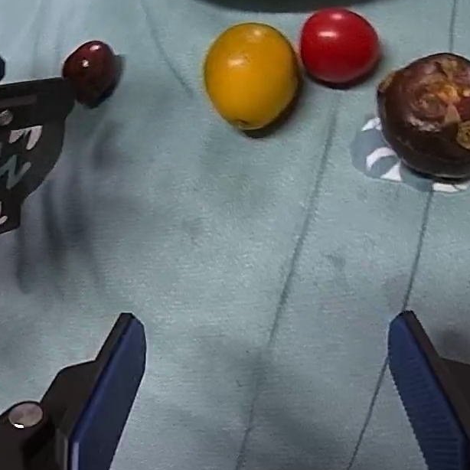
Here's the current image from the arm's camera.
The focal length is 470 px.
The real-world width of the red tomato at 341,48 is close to 3.1 cm.
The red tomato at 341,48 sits 17.1 cm from the camera.
